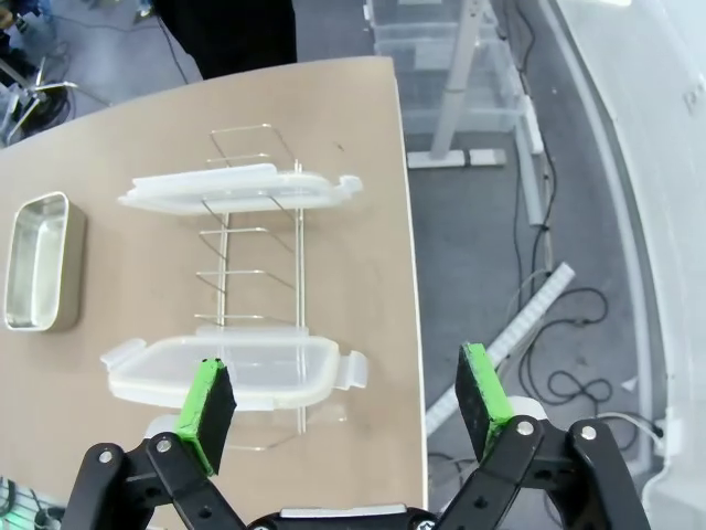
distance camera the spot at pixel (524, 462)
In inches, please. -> 3.1 in
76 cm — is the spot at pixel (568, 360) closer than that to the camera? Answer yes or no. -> no
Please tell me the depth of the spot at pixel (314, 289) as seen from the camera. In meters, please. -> 0.442 m
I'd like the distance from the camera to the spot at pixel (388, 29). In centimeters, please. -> 160.8 cm
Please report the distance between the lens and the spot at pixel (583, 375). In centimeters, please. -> 127.2 cm
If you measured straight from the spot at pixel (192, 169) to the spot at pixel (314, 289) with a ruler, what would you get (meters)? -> 0.235 m
